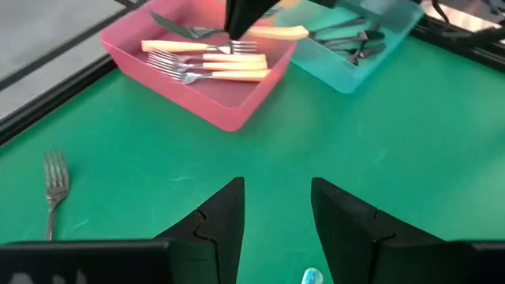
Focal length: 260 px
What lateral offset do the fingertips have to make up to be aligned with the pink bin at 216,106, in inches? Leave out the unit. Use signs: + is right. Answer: -2.4
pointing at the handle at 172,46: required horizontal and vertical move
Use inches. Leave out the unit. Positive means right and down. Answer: -6.2, -2.5
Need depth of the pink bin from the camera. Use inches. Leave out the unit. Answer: 13.3
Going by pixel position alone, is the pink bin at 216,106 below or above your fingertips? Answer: above
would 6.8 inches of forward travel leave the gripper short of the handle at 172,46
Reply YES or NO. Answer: YES
